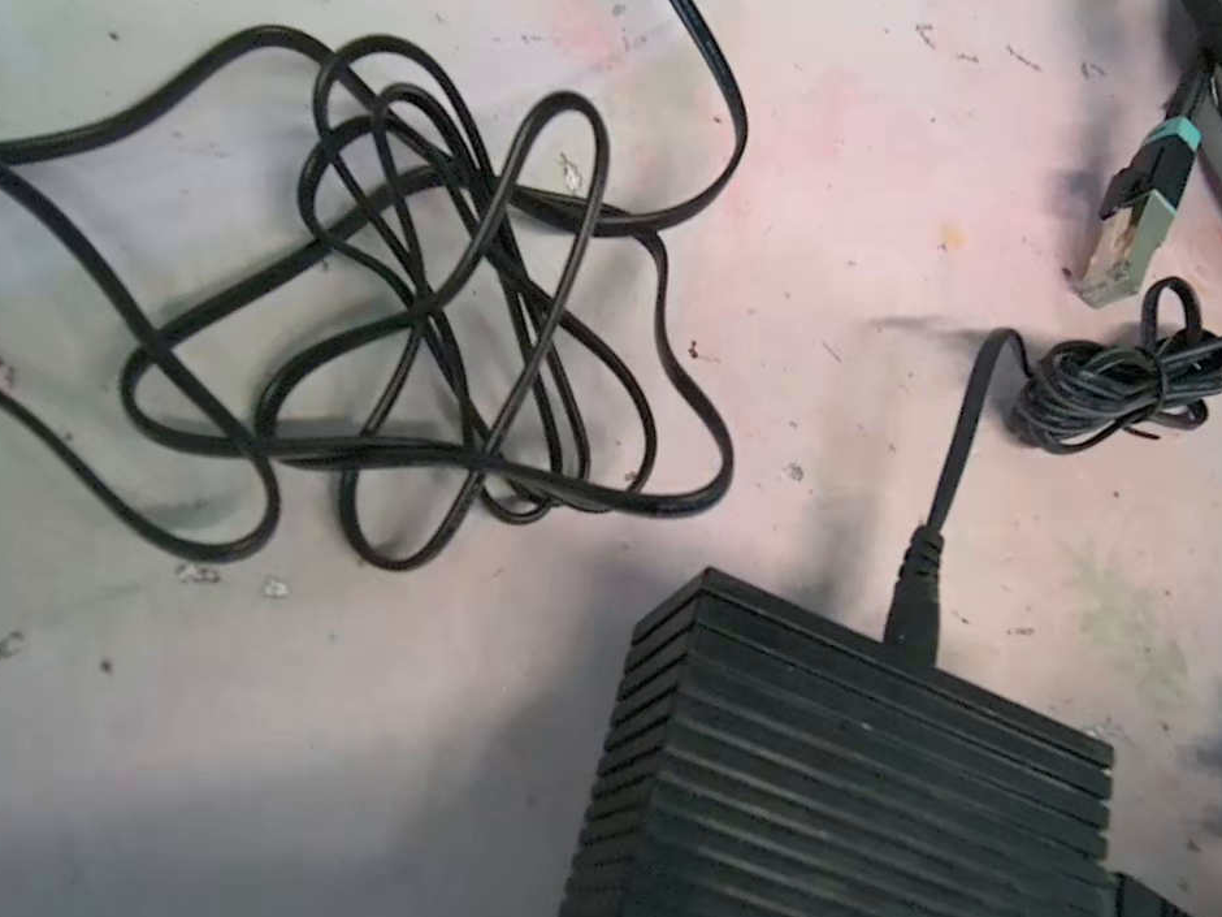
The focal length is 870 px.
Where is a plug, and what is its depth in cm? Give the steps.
Location: (1139, 203)
Endpoints: (1106, 304), (1169, 119)
Apparent size = sqrt((1169 - 1106)**2 + (304 - 119)**2) = 195 px
True size ~ 4.2 cm
Distance from the camera = focal length * true size / apparent size = 870 * 4.2 / 195 = 18.7 cm
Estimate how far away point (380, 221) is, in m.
0.133
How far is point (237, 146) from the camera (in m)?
0.132
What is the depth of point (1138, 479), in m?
0.190
